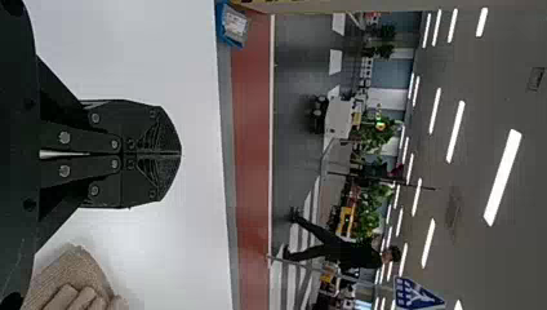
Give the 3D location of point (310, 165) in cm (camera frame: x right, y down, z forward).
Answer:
(76.1, 25.2, 582.3)

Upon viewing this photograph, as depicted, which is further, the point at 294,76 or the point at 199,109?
the point at 294,76

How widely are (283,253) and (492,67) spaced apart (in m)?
4.436

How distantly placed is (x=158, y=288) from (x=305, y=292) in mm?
7633

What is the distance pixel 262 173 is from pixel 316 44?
2.908 m

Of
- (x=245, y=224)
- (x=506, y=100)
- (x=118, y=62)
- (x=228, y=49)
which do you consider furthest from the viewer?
(x=506, y=100)

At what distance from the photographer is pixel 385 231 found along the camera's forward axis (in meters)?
13.083

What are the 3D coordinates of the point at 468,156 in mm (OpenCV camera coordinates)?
(3392, 54, 4809)

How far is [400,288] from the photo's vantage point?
3.055m

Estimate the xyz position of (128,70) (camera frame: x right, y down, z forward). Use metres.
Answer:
(-0.164, -0.094, 0.314)

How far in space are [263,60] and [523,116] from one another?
3104 millimetres

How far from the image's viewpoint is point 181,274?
1.546ft

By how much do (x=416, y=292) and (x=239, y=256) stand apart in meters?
1.938

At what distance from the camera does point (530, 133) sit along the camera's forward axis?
9.970 ft

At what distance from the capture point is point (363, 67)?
14.239 metres

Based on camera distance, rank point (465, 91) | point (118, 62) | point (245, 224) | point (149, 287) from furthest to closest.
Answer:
point (465, 91) → point (245, 224) → point (149, 287) → point (118, 62)

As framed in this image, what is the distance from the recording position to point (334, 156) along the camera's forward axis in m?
8.663

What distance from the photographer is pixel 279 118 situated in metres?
3.447

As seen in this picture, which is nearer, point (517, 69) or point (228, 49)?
point (228, 49)

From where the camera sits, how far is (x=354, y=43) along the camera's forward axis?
35.395ft

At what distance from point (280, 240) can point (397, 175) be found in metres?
3.629

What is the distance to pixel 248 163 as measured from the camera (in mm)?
2727

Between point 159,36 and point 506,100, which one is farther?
point 506,100
